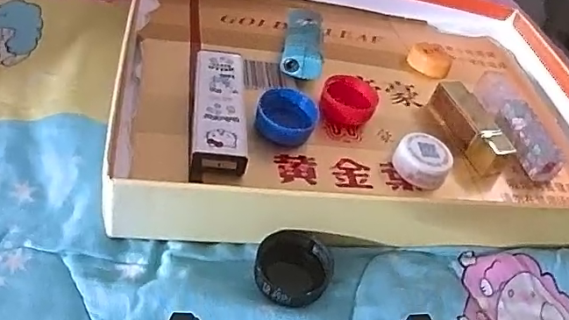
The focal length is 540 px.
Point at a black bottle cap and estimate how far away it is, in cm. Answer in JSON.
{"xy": [293, 268], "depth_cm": 20.4}
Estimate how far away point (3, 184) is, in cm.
20.3
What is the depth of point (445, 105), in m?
0.303
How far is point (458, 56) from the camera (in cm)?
38.2
